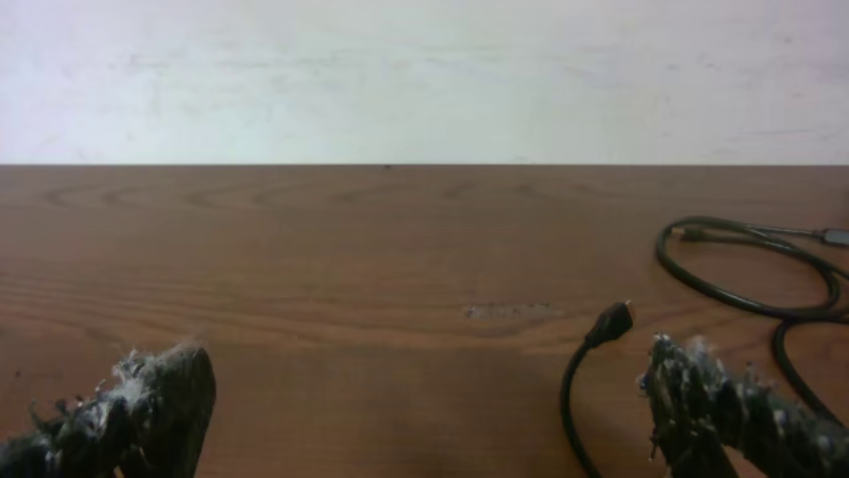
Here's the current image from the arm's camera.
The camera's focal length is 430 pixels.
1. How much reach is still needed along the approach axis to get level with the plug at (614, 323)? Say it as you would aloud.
One hundred ninety-nine millimetres.
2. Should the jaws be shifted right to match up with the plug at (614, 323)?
Yep.
